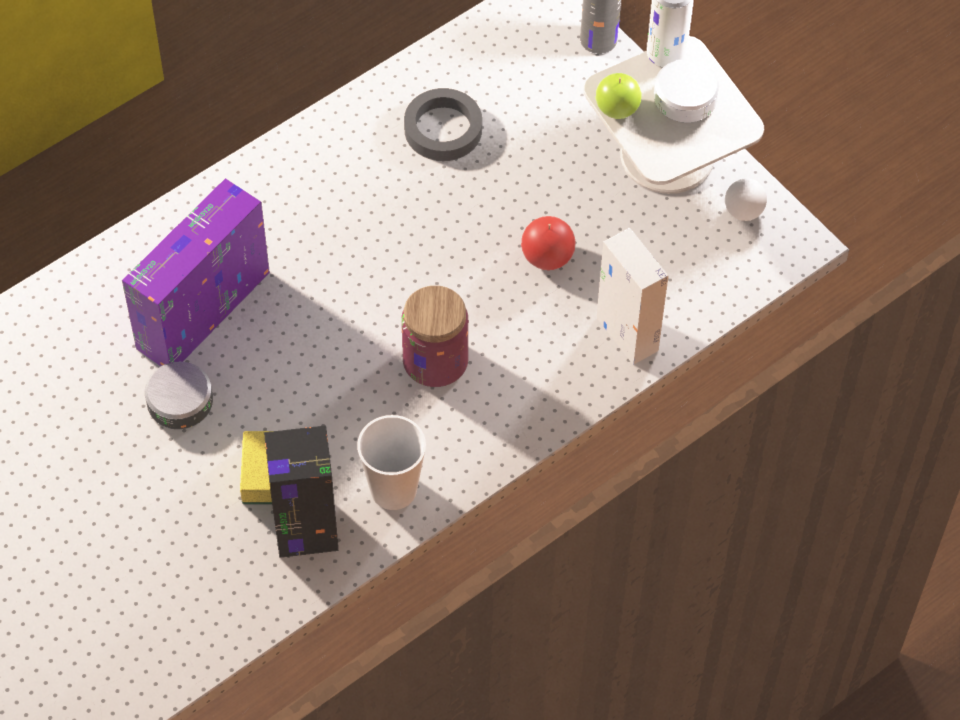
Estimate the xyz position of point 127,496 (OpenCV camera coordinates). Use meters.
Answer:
(-0.443, 0.172, 3.113)

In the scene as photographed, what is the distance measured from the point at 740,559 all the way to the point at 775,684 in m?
0.586

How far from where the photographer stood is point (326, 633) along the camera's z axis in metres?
3.948

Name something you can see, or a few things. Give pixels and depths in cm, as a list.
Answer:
- box (301, 491): 293.2 cm
- ball (745, 199): 329.6 cm

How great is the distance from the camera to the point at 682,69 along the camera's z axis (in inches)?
129.57

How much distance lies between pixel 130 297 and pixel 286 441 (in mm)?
324

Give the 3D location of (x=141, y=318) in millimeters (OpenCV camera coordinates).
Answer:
(-429, -53, 3134)

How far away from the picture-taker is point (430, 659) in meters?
2.571

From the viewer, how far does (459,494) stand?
3118 millimetres

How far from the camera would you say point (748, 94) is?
4517mm

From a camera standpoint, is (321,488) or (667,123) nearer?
(321,488)

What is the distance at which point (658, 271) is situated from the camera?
3081 millimetres

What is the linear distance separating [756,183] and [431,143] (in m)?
0.444

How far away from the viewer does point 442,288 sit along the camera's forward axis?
313.3 centimetres

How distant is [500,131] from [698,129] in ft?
0.961

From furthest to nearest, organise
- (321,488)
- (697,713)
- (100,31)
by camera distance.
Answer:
(100,31)
(697,713)
(321,488)

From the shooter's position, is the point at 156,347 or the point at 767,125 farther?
the point at 767,125

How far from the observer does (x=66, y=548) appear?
307.4 cm
